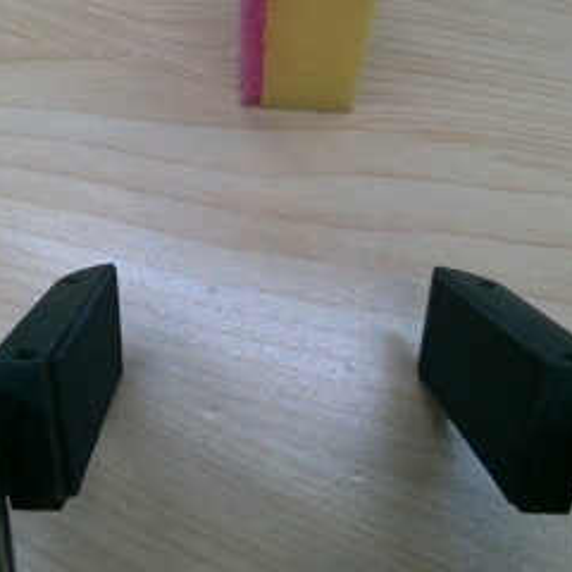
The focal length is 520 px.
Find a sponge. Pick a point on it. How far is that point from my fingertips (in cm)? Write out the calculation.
Where the fingertips would meet: at (271, 316), depth ≈ 11.2 cm
Sponge: at (303, 34), depth ≈ 12.1 cm
Forward = object depth − fingertip depth = 12.1 − 11.2 = 0.9 cm
Right of the fingertips ≈ 0.8 cm
Down from the fingertips ≈ -6.6 cm
Distance = √(forward² + right² + down²) = √(0.9² + 0.8² + (-6.6)²) = 6.7 cm
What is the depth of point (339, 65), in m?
0.13
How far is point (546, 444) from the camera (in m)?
0.07
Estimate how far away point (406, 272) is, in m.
0.12
